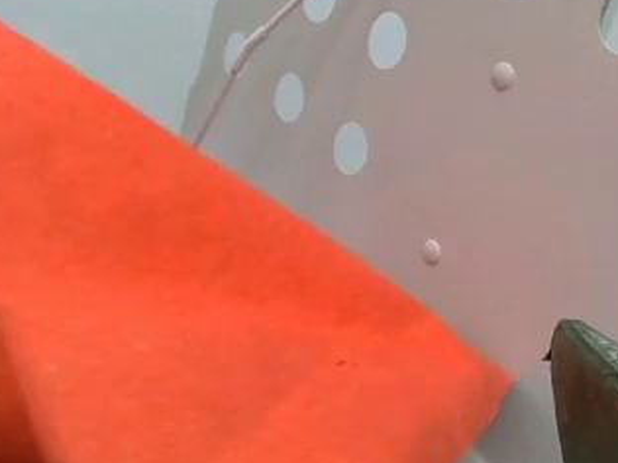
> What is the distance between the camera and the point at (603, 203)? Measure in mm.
The point at (603, 203) sits about 233 mm away.
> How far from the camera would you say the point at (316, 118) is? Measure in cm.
Approximately 33.2 cm.
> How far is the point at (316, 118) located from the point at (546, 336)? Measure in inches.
My estimate is 5.1 in.
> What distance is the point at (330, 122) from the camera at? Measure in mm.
About 327 mm.
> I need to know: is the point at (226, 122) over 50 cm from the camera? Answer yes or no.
no
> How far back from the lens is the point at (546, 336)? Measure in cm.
Looks like 25.2 cm.
